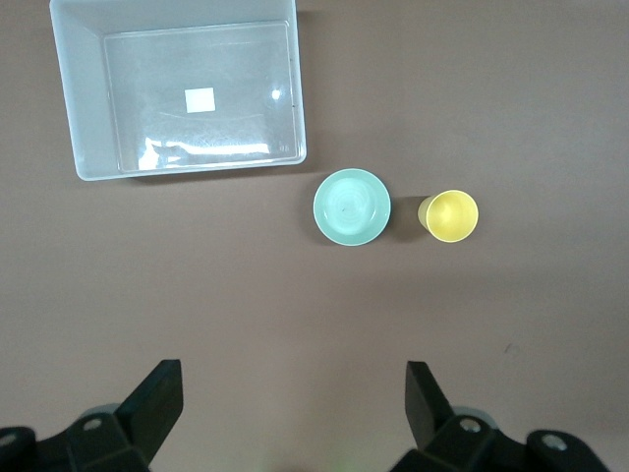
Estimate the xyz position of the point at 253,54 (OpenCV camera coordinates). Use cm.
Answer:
(-10.2, -29.3, 59.8)

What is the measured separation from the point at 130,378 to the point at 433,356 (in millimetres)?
537

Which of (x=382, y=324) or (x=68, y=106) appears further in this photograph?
(x=382, y=324)

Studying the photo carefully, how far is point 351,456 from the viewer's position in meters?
0.694

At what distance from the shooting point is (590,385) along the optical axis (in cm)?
68.3

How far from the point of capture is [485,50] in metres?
0.603

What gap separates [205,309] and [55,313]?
0.259 metres

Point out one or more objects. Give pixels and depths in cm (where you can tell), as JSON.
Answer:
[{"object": "yellow cup", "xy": [451, 216], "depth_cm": 62.2}, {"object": "clear tub", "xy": [90, 117]}, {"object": "mint-green bowl", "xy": [352, 206], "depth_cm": 63.2}]

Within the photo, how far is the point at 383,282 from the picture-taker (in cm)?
65.2

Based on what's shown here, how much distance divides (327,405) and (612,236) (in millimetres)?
574

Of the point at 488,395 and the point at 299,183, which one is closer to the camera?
the point at 299,183

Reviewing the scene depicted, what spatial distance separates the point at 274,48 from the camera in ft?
1.961

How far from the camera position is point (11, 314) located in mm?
647

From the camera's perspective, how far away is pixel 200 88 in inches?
23.77

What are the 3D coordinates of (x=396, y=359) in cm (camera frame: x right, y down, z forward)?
(13.9, 21.0, 67.0)

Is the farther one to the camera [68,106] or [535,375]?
[535,375]

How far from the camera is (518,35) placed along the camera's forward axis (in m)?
0.601

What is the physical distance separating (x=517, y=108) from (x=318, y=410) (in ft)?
2.018
